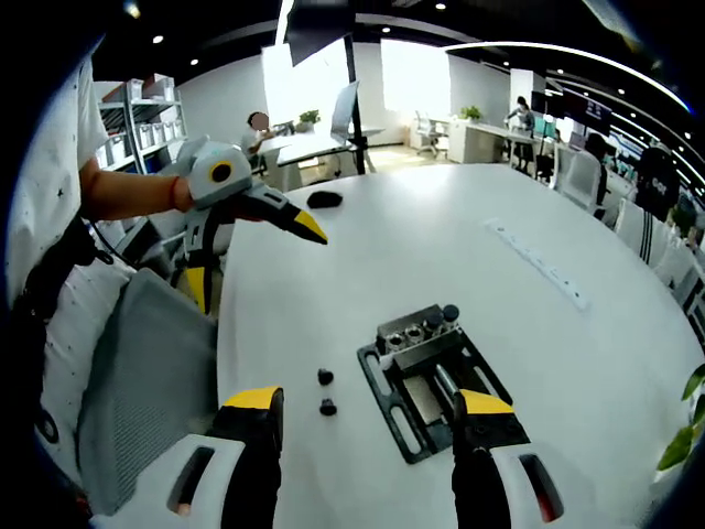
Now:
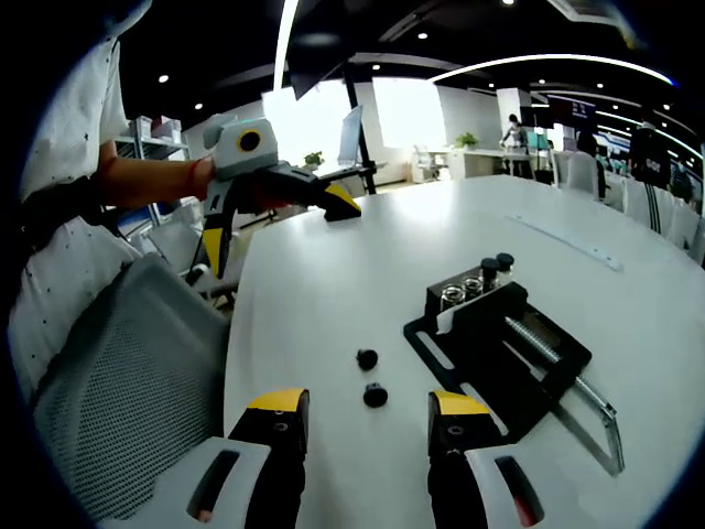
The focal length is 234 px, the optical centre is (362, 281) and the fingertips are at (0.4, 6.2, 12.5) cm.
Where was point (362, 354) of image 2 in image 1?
[321, 373]
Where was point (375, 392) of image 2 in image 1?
[327, 407]
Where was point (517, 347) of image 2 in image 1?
[444, 389]
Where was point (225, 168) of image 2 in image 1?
[201, 198]
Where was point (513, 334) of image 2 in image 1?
[441, 380]
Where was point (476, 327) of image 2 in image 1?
[411, 369]
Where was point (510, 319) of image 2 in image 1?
[440, 367]
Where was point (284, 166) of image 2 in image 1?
[258, 189]
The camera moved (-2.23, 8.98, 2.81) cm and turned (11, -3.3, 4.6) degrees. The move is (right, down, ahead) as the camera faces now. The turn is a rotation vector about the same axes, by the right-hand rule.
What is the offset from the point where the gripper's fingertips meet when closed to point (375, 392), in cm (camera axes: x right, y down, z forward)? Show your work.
Same point in image 1: (327, 407)
Lens distortion: too large to triangulate
Estimated depth ≈ 16.3 cm
Right of the camera ≈ 1.0 cm
Down from the camera ≈ 8.4 cm
Offset = (right, down, depth) - fingertips = (1.0, 8.4, 16.3) - (0.4, 6.2, 12.5) = (0.6, 2.2, 3.8) cm
Would closing now pinch that exact spot? no
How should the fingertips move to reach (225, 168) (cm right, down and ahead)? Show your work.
Same point in image 1: (201, 198)
Lens distortion: too large to triangulate
Estimated depth ≈ 19.9 cm
Right of the camera ≈ -14.8 cm
Down from the camera ≈ -12.3 cm
Offset = (right, down, depth) - fingertips = (-14.8, -12.3, 19.9) - (0.4, 6.2, 12.5) = (-15.2, -18.5, 7.4) cm
Would closing now pinch that exact spot? no
